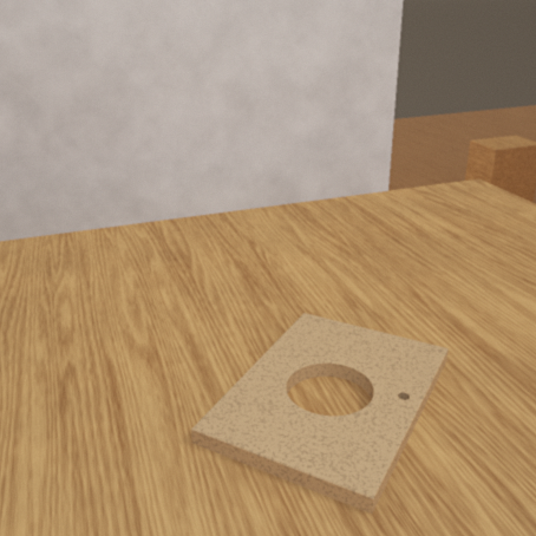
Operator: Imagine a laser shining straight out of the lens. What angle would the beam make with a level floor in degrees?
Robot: 25 degrees
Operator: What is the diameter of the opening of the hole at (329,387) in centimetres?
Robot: 4.5 cm
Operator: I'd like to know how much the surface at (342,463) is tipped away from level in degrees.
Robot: 0 degrees
